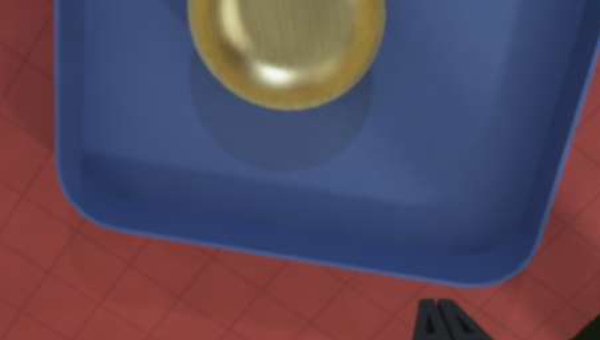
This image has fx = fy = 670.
From the lens, the bowl @ (286, 8) is about 30 centimeters away.
A string stretched from pixel (159, 98) to pixel (559, 162) would measure 19 centimeters.
Seen from the camera, the tray @ (436, 90) lies at a depth of 31 centimeters.
